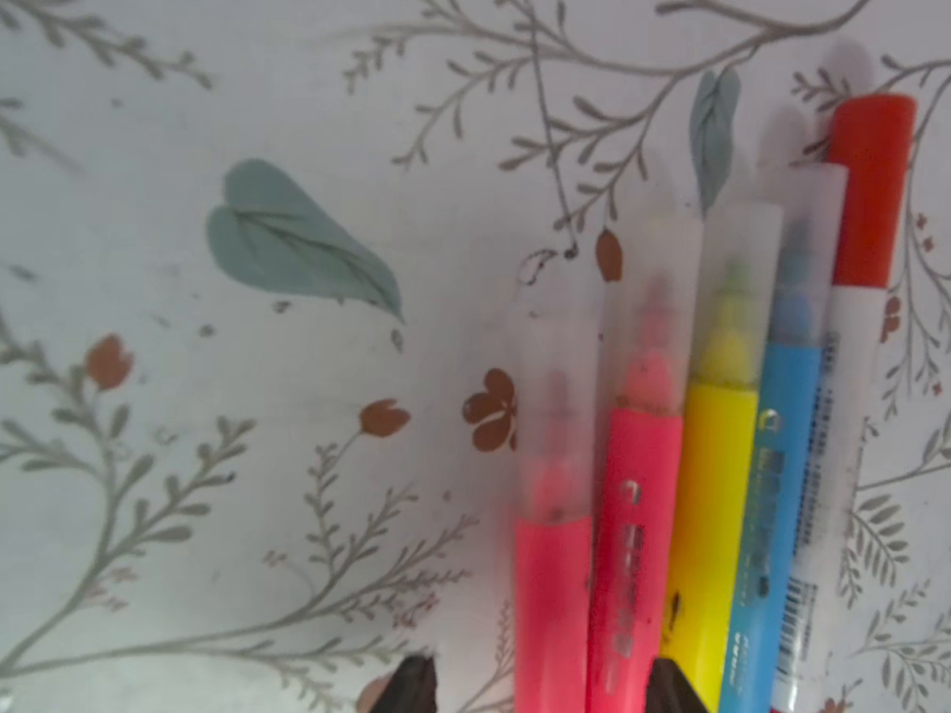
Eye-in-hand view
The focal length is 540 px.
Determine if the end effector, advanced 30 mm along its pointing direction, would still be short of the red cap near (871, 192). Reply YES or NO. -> YES.
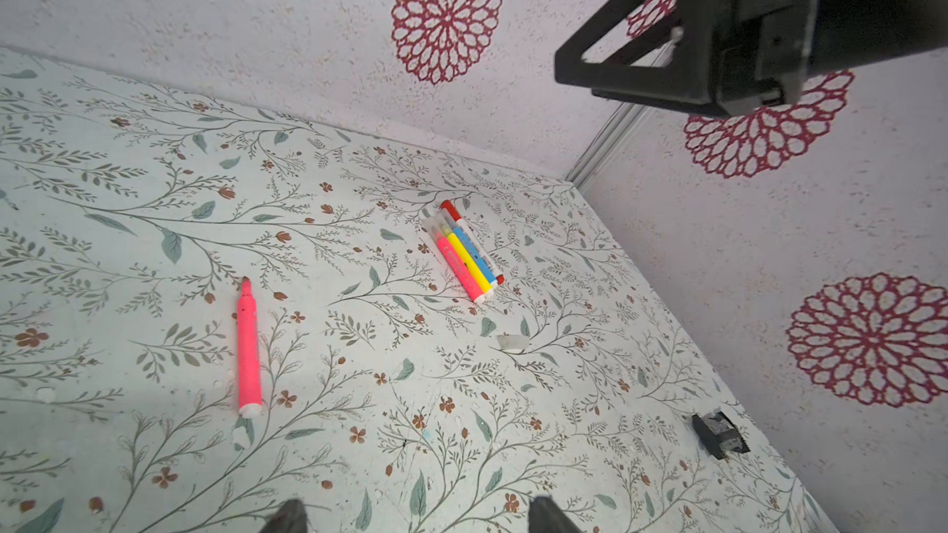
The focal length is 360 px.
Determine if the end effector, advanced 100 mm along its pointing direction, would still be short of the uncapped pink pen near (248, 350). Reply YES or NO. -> YES.
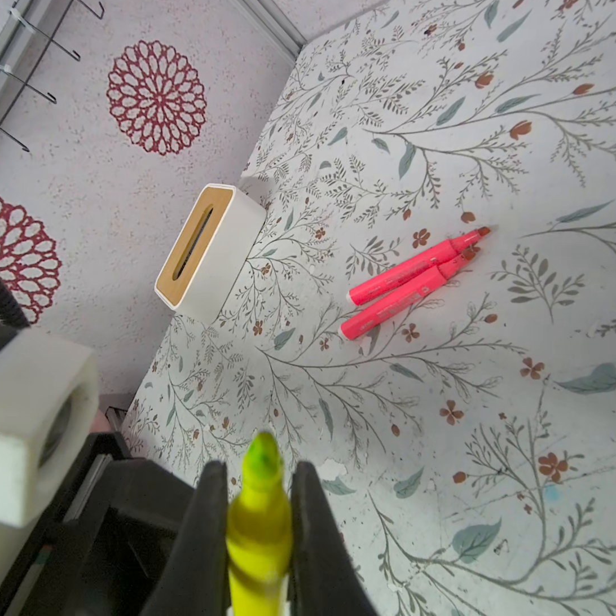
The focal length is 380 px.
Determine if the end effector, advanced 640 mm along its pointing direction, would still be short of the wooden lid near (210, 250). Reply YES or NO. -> NO.
